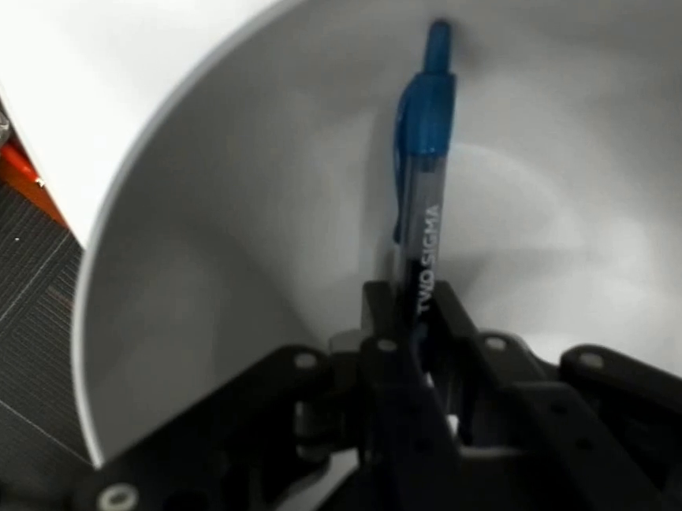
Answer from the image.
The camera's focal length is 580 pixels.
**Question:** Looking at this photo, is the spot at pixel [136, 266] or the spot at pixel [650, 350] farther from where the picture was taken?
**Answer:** the spot at pixel [650, 350]

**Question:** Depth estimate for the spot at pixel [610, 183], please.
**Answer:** approx. 0.165 meters

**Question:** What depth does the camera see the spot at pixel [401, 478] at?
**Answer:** approx. 0.079 meters

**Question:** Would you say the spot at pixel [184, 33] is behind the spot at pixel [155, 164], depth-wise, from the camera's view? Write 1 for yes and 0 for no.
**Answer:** 1

